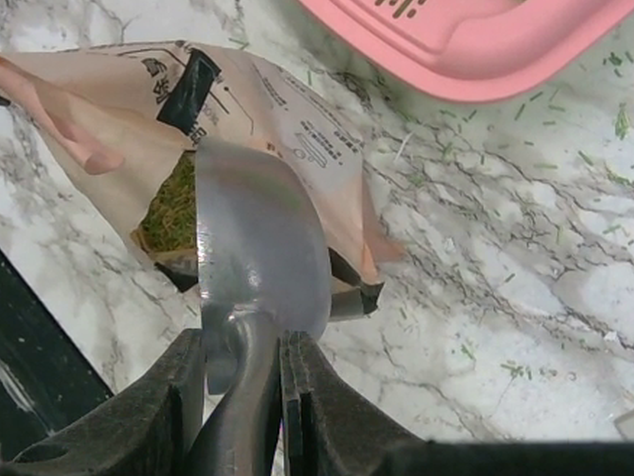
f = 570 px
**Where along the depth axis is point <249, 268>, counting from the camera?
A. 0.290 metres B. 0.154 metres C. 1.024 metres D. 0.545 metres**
B

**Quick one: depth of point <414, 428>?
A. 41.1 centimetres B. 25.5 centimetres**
A

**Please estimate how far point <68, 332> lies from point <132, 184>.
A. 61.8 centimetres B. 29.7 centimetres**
B

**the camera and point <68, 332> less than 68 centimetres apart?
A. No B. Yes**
B

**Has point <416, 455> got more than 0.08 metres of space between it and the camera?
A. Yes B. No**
B

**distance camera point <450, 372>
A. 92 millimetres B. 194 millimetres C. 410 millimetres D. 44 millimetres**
C

